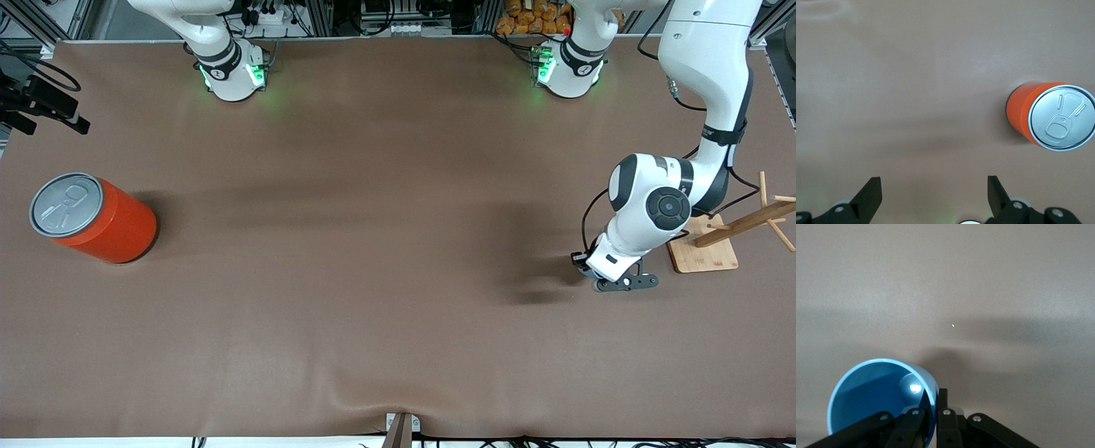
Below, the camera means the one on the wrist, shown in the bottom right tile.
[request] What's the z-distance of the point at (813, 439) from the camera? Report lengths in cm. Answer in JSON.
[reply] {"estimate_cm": 25.8}
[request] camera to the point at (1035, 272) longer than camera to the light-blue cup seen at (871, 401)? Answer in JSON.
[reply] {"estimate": true}
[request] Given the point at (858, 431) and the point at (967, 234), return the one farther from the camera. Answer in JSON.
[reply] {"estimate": "point at (967, 234)"}
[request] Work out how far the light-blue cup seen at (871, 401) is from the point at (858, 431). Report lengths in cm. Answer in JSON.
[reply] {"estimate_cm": 7.5}
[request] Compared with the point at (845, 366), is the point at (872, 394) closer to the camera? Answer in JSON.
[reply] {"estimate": true}
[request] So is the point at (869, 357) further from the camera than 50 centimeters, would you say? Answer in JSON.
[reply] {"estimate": false}
